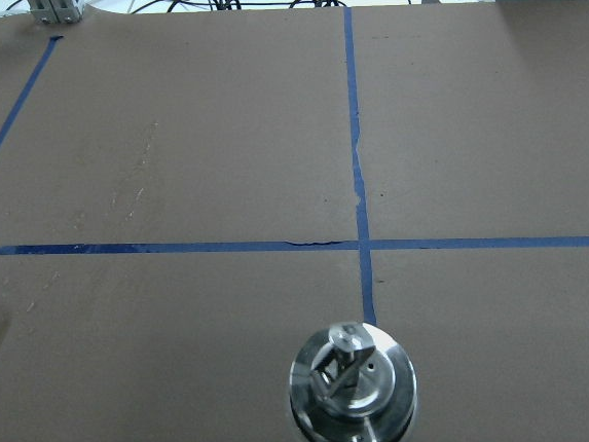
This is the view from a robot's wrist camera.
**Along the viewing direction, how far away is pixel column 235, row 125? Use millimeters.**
Around 527 mm.

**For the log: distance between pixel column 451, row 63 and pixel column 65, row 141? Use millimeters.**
Around 461 mm.

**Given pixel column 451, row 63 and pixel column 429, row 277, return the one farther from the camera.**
Pixel column 451, row 63.

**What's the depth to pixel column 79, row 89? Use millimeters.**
Around 576 mm.

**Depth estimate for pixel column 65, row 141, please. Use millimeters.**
Around 524 mm.

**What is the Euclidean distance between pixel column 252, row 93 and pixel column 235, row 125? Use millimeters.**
Around 58 mm.

